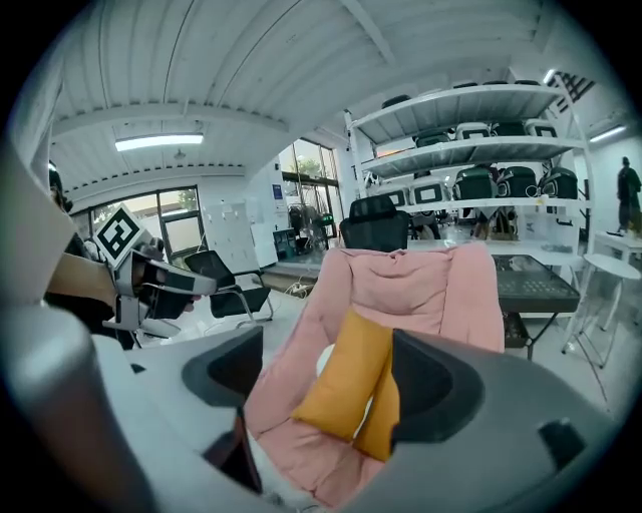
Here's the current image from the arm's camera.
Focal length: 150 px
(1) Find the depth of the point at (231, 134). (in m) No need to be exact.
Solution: 2.01 metres
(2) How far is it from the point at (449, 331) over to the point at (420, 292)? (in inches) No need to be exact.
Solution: 6 inches
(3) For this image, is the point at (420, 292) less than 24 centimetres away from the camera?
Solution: No
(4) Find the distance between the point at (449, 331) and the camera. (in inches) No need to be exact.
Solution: 14 inches
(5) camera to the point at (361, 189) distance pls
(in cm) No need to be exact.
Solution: 125 centimetres
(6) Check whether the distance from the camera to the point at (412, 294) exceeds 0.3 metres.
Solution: Yes
